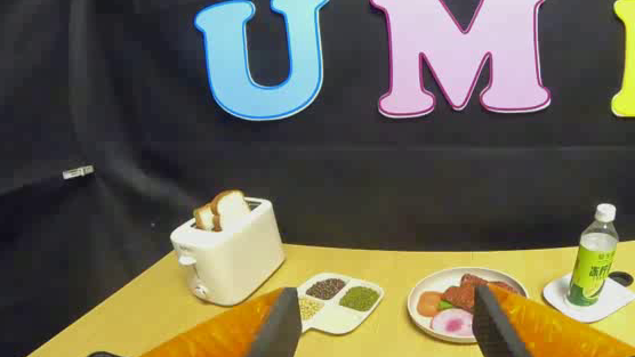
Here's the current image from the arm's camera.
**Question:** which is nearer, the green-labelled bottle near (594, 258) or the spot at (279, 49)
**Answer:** the green-labelled bottle near (594, 258)

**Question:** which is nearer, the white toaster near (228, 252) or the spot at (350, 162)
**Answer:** the white toaster near (228, 252)

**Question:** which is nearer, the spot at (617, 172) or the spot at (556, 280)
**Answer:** the spot at (556, 280)

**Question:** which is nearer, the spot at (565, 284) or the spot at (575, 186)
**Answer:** the spot at (565, 284)

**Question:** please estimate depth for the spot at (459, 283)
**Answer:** ~0.636m

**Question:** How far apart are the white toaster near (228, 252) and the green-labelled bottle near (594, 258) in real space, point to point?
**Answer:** ~0.606m

